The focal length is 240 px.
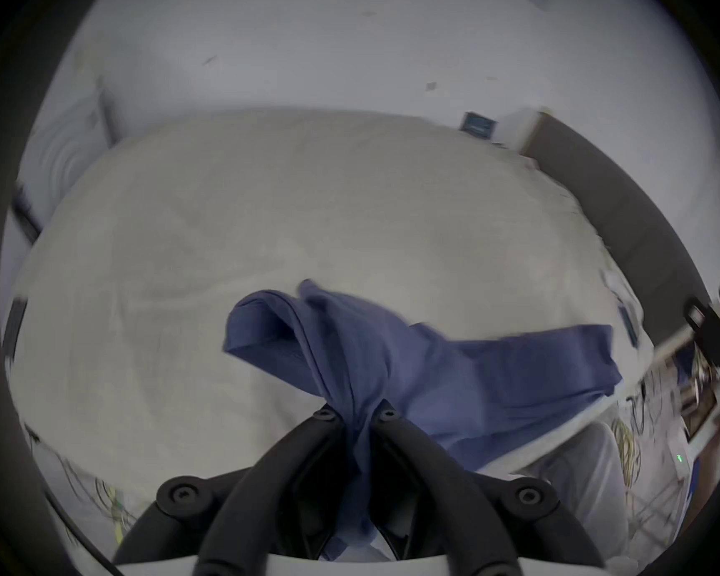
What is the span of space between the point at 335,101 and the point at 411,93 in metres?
0.342

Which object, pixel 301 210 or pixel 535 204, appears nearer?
pixel 301 210

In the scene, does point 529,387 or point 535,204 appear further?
point 535,204

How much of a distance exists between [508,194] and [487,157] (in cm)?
27.3

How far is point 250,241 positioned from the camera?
0.329 m

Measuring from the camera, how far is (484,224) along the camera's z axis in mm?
447

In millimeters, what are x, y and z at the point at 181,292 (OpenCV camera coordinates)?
(-245, 4, 265)

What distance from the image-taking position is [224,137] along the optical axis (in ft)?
1.833

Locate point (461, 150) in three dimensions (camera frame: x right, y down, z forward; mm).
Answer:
(366, -501, 710)

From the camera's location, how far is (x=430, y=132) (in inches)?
30.93

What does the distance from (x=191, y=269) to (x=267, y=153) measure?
37.0 cm

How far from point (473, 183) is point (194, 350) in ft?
2.277

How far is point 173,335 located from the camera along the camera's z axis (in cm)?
23.2

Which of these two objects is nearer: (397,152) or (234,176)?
(234,176)

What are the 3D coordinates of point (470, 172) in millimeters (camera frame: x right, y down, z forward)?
(319, -339, 589)

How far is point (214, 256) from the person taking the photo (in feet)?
0.999

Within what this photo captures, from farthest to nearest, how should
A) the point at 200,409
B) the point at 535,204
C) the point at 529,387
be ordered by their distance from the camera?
the point at 535,204 → the point at 529,387 → the point at 200,409

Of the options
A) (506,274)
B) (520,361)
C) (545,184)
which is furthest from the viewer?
(545,184)

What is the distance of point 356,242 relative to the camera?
0.357 m

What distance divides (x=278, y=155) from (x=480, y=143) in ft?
2.844

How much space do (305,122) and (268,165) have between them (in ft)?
1.179

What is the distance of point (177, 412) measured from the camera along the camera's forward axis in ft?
0.606

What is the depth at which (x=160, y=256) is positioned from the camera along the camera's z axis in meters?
0.290
